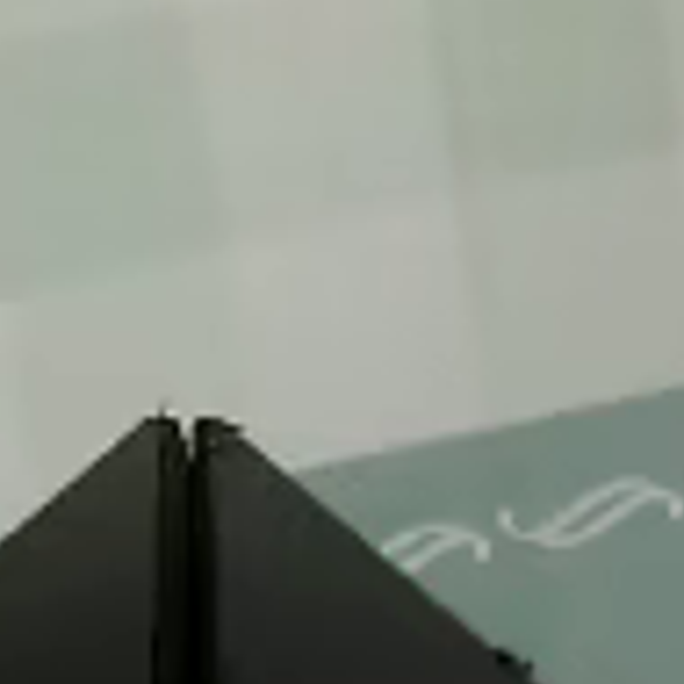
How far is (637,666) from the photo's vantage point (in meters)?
0.316

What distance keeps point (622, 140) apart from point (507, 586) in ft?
0.264

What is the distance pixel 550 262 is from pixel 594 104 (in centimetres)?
2.8

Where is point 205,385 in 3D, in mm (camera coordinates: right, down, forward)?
(-23, 7, 291)

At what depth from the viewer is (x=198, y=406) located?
29.1 centimetres

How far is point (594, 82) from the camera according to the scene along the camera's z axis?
28.6 cm

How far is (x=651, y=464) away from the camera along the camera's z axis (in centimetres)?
30.7

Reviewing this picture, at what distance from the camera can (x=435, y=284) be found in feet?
0.958

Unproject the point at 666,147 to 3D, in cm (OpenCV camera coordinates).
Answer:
(5.4, -3.2, 29.1)

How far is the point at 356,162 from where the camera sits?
0.931 ft

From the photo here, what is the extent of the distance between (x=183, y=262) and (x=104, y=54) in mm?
37

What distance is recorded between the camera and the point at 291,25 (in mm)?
275

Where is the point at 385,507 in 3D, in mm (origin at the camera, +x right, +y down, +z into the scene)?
(7, 28, 302)

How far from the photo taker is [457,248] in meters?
0.291

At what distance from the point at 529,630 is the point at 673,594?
26 mm

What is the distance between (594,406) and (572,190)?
0.038 m

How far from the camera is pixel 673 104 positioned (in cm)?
28.9
